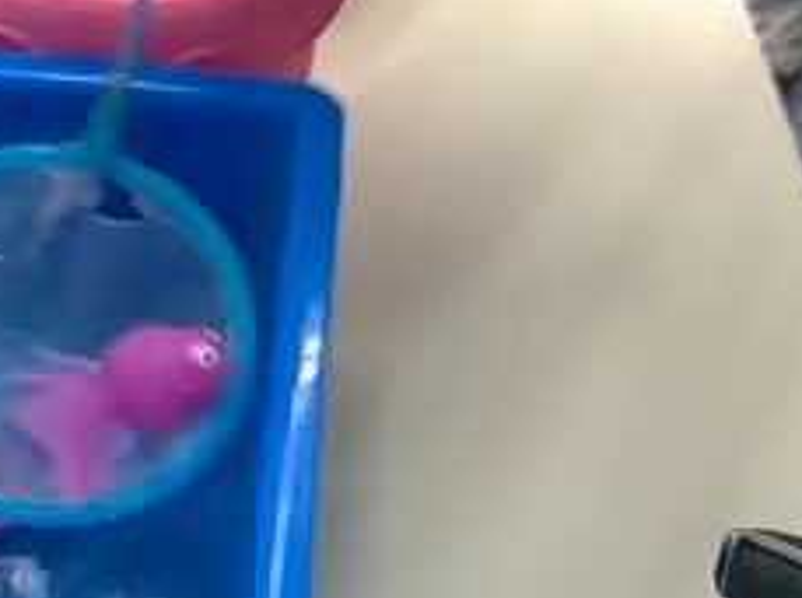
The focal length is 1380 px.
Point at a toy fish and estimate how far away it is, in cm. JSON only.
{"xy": [159, 379], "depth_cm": 23.7}
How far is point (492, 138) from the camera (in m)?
0.393
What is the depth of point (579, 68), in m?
0.420
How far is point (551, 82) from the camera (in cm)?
41.3
